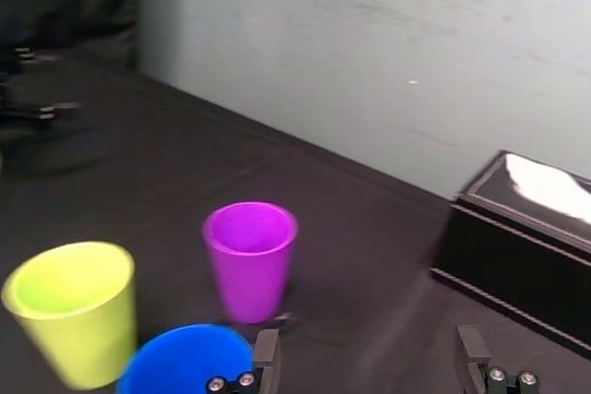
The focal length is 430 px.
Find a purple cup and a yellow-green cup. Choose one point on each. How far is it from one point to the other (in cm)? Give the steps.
Purple cup: at (250, 236), depth ≈ 35.5 cm
Yellow-green cup: at (70, 296), depth ≈ 28.0 cm
Gap across the image ≈ 10.9 cm
Depth gap = 35.5 - 28.0 = 7.5 cm
Total distance = √(gap across the image² + depth gap²) = √(10.9² + 7.5²) = 13.2 cm
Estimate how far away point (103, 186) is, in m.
0.48
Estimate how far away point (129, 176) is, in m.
0.50
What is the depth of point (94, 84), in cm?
71.0
